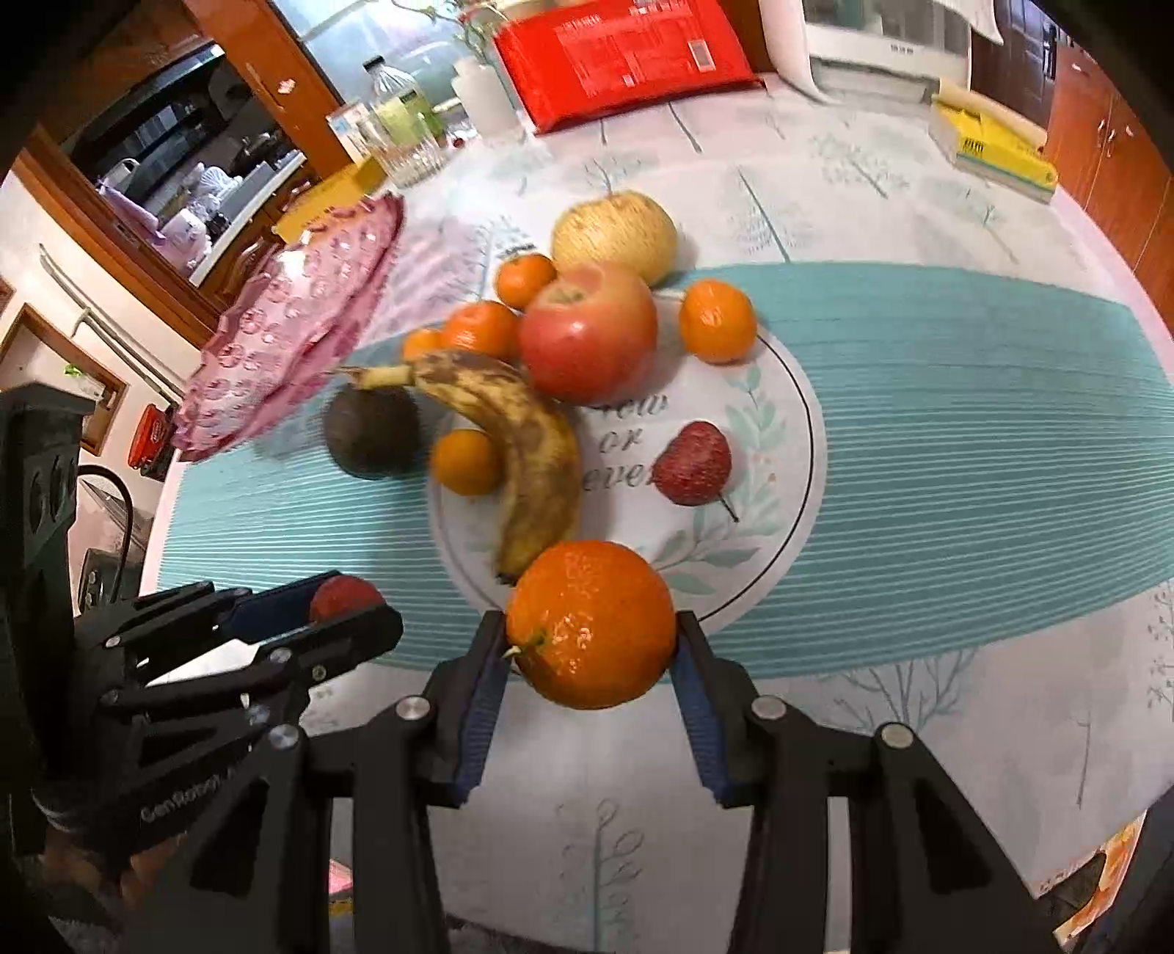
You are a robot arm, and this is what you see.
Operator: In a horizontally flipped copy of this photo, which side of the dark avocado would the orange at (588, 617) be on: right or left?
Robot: Left
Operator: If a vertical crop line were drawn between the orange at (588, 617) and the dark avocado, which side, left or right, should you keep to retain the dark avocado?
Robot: Left
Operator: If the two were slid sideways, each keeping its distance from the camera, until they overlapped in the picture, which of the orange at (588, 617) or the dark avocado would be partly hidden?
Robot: The dark avocado
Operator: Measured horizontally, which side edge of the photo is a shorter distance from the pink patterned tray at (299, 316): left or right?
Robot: Left
